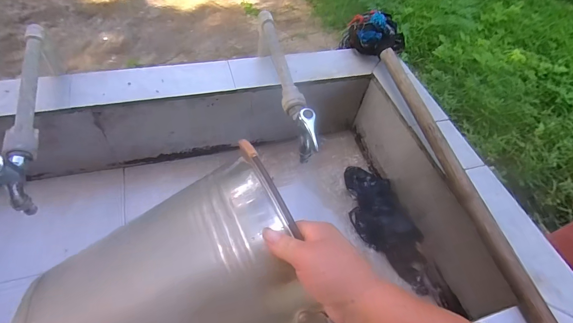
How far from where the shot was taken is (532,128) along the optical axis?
165.3 cm

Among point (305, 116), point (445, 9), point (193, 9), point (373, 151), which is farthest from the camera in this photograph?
point (193, 9)

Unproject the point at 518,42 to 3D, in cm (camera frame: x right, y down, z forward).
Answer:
(148.4, -76.1, 208.5)

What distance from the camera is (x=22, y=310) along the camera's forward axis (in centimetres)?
34.4

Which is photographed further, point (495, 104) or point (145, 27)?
point (145, 27)

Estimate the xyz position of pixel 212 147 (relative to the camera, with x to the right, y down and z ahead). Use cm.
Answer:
(-17.8, -3.4, 76.7)

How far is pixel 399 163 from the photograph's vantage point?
2.265ft

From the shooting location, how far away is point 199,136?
0.712 metres

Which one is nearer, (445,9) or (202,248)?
(202,248)

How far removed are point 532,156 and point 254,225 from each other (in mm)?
1695

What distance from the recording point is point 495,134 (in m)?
1.697

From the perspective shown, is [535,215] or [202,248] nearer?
[202,248]

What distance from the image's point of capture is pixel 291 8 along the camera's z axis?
2.517m

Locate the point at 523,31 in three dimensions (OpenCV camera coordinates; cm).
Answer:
(153.7, -84.3, 211.0)

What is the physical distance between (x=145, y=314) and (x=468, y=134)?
190.6 centimetres

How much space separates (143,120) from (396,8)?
78.49 inches

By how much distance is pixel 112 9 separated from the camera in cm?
231.1

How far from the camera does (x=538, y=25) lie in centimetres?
209.6

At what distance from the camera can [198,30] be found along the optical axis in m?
2.222

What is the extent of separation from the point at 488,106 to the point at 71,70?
2384 millimetres

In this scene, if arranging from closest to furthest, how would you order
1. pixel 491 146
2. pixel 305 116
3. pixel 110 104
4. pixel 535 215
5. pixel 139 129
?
pixel 305 116
pixel 110 104
pixel 139 129
pixel 535 215
pixel 491 146

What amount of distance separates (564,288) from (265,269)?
0.447m

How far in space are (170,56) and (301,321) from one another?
213.6cm
